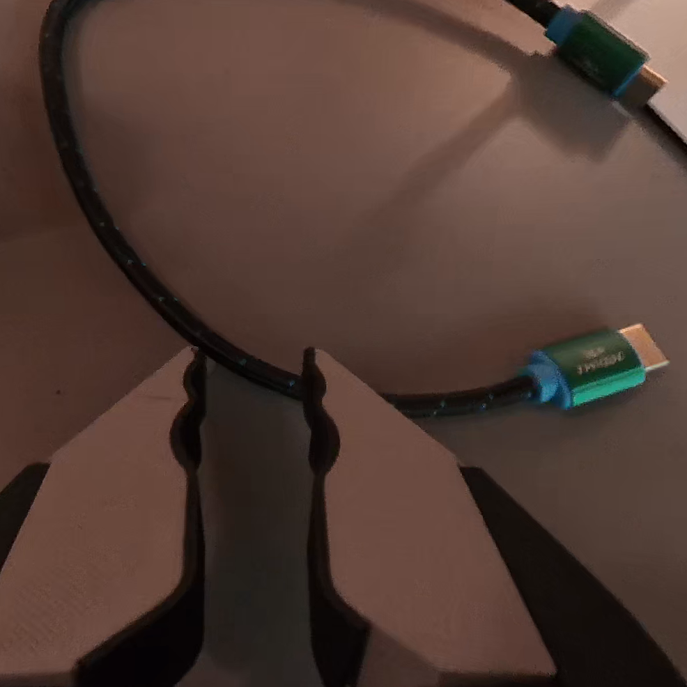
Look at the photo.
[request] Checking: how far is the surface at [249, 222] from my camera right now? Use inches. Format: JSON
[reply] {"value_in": 7.0}
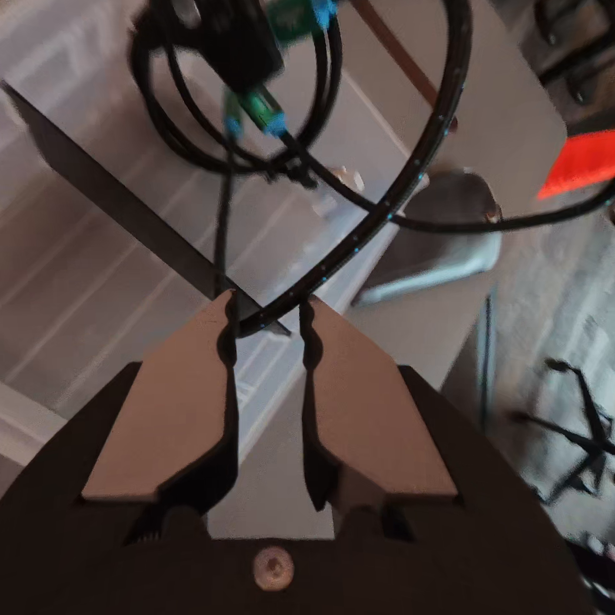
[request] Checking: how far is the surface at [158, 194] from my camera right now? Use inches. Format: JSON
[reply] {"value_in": 10.4}
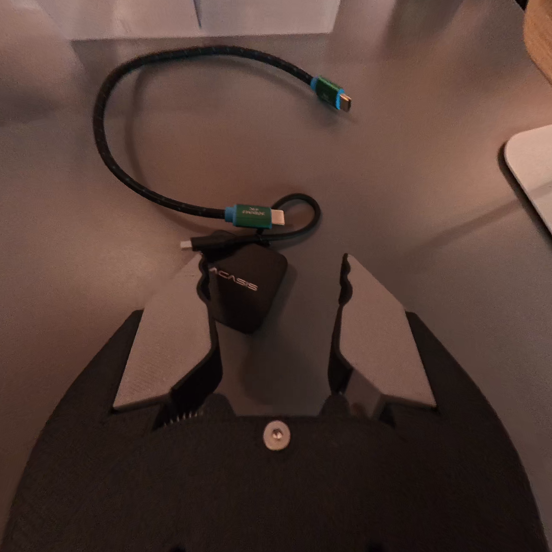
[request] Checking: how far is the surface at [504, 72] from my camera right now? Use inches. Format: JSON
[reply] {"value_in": 9.2}
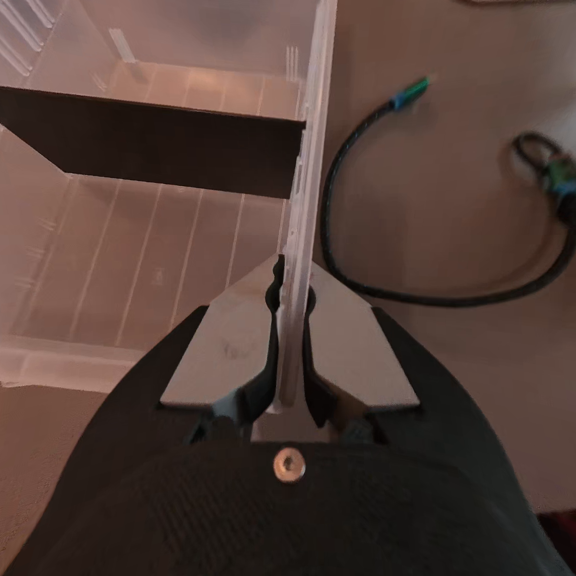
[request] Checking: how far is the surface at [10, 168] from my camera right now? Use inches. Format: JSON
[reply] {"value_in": 7.0}
